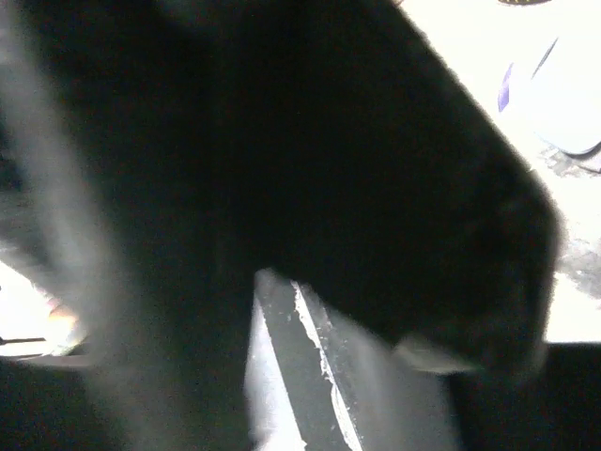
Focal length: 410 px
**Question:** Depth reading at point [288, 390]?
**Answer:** 40.6 cm.

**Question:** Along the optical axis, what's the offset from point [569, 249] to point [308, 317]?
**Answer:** 12.7 cm.

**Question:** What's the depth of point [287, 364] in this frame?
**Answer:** 42.0 cm.

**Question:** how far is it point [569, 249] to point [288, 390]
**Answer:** 28.0 cm.

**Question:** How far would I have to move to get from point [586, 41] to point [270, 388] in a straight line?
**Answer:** 44.7 cm.

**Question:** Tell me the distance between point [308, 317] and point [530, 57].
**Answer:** 34.0 cm.

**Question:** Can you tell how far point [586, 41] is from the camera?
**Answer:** 35.9 cm.

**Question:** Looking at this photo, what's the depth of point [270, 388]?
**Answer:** 42.2 cm.

